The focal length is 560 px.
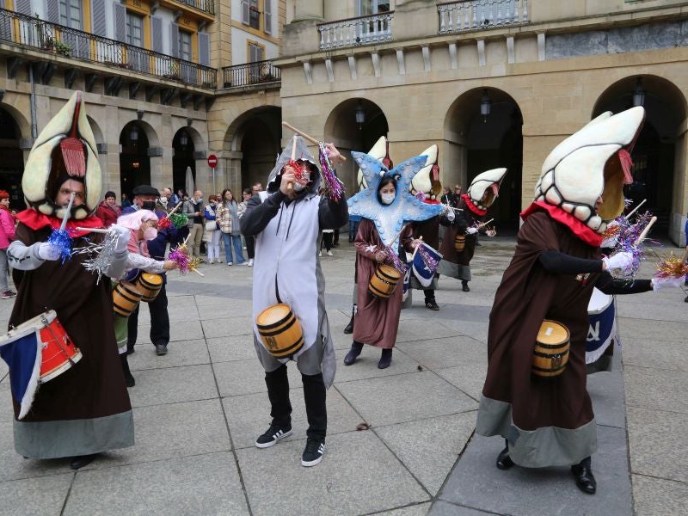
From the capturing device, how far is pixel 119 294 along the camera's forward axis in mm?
4766

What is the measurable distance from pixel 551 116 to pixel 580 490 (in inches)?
584

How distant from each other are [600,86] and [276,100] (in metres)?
12.1

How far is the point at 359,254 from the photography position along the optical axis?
5.77 m

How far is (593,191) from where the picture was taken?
3037 millimetres

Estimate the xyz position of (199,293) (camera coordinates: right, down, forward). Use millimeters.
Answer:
(-2499, 616, 9610)

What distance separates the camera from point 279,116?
25516 millimetres

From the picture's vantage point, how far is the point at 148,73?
846 inches

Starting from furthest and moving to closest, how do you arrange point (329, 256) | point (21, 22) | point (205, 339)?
point (21, 22) → point (329, 256) → point (205, 339)

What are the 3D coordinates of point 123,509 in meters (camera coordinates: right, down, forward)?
(-1.20, 1.36, 3.02)

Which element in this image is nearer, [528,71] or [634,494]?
[634,494]

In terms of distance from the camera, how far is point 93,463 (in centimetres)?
354

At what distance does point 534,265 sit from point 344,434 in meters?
1.78

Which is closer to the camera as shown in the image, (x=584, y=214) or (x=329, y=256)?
(x=584, y=214)

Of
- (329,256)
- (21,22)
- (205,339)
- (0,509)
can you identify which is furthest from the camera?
(21,22)

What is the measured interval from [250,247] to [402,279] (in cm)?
217

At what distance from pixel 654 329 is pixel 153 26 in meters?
22.0

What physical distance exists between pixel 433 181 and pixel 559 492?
6012 millimetres

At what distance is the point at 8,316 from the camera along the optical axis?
8102mm

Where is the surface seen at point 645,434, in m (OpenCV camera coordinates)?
(2.09, 1.23, 3.86)

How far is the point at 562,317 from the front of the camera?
321cm

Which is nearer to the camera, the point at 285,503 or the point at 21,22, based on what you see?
the point at 285,503

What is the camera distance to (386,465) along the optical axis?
3.46m
